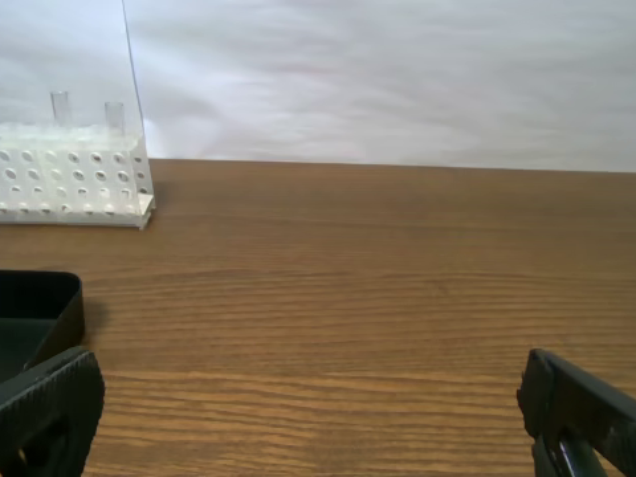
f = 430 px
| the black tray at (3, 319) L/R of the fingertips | left |
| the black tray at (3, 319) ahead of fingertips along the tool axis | 16.0 cm |
